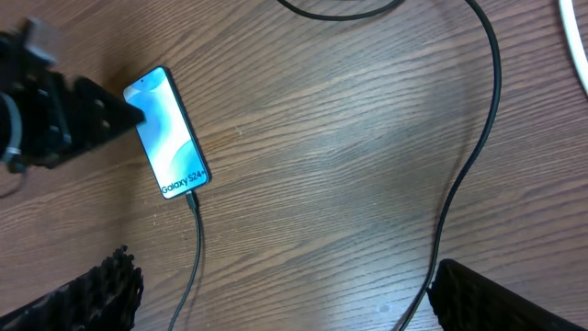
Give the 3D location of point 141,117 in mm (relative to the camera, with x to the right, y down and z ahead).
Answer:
(-174, -54, 343)

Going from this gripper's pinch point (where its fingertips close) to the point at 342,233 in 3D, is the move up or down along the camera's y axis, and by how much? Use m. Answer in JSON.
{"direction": "down", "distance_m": 0.043}

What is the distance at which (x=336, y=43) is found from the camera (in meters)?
0.315

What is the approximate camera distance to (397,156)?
31.0cm

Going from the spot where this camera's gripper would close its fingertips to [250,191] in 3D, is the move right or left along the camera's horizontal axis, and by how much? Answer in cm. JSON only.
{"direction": "left", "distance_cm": 4.9}

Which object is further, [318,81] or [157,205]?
[157,205]

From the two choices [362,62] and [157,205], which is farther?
[157,205]

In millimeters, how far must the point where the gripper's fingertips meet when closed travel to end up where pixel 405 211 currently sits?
250

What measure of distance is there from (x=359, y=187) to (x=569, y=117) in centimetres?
19.7

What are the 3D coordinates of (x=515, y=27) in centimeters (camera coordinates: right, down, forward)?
(20.6, -12.5, 27.0)

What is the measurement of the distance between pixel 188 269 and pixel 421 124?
13.30 inches

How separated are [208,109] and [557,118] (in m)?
0.358

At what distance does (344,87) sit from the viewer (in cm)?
31.7

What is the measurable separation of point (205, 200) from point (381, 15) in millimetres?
293

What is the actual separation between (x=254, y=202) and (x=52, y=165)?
0.670 ft

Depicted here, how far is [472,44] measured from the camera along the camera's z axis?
281 millimetres

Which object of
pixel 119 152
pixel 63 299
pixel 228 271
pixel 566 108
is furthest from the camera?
pixel 119 152

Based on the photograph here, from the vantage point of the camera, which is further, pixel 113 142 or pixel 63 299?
pixel 113 142

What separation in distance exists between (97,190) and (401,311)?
1.411 feet

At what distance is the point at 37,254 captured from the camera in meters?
0.474

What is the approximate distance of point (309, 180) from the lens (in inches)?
13.33

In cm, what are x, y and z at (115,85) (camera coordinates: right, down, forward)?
(-23.8, -10.6, 40.0)

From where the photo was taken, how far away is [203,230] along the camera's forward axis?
1.261 ft

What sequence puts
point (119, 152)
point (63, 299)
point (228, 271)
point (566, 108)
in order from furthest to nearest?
1. point (119, 152)
2. point (228, 271)
3. point (566, 108)
4. point (63, 299)

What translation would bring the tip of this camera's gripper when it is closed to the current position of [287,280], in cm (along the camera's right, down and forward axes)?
(-0.5, 10.6, 26.4)

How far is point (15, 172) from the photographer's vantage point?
0.918ft

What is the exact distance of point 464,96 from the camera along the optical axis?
28.7 centimetres
